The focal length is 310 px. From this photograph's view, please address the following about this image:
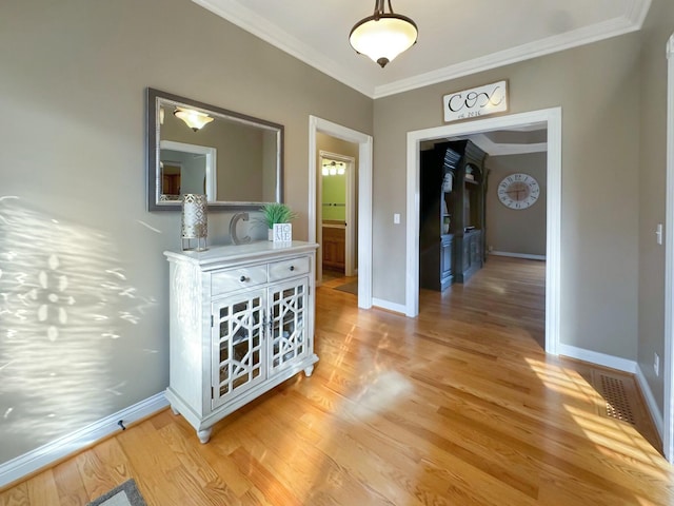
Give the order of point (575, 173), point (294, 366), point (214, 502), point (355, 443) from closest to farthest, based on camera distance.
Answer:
point (214, 502), point (355, 443), point (294, 366), point (575, 173)

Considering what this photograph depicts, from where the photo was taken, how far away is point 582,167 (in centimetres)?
248

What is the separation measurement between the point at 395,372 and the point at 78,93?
8.37ft

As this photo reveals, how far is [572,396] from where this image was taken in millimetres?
2059

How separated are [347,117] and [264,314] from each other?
2358mm

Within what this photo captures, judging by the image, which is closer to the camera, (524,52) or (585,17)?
(585,17)

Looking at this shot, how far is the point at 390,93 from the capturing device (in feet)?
11.7

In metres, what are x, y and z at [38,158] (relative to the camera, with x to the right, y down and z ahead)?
(-1.37, -0.43, 1.43)

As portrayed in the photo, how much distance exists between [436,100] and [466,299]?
2.60 metres

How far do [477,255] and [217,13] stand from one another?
5900 millimetres

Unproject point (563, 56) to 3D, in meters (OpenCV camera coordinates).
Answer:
(1.85, -1.60, 2.54)

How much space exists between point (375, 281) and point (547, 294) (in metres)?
1.79

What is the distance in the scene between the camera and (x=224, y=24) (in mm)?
2121

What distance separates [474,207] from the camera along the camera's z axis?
6.52 m

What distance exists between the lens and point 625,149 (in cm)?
231

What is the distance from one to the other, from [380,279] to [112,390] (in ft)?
9.25

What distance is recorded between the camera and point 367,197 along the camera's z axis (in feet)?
12.3

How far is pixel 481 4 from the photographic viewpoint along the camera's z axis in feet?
7.05

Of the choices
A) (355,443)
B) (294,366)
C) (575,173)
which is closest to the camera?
(355,443)

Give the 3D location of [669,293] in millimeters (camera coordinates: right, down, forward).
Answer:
(1622, 198, 1517)

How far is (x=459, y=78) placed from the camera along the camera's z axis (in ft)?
10.0

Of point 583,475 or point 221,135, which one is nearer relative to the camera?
point 583,475

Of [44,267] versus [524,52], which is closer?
[44,267]
